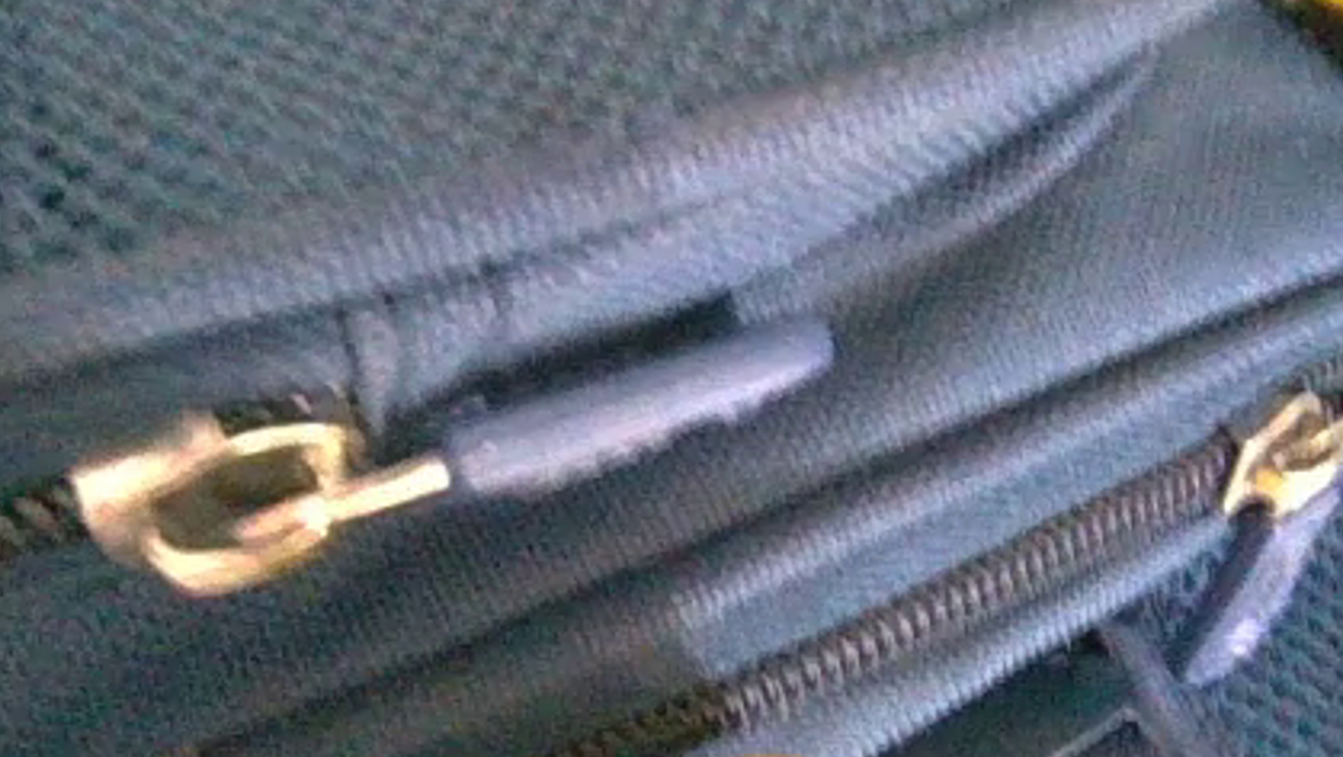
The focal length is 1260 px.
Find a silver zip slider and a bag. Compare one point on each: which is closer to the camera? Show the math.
Silver zip slider: at (1293, 457), depth ~ 11.1 cm
Bag: at (610, 402), depth ~ 7.5 cm
Compare the depths: 7.5 < 11.1
Answer: bag
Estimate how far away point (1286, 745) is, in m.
0.140
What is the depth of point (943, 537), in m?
0.095
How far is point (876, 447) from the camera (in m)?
0.088
